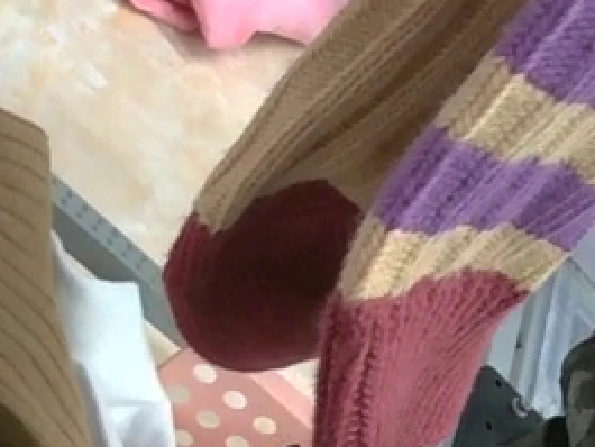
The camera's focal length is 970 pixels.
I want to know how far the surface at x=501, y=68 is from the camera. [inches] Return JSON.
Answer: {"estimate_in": 4.0}
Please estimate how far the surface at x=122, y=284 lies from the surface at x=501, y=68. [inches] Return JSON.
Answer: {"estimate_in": 9.4}
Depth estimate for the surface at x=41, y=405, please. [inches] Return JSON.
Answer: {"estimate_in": 10.6}
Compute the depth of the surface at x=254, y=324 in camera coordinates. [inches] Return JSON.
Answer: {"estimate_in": 6.2}
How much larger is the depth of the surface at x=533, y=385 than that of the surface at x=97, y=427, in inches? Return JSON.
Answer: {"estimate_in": 13.4}
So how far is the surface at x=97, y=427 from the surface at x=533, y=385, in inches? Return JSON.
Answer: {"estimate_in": 16.1}
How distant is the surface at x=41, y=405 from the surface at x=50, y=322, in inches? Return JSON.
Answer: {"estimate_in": 1.0}
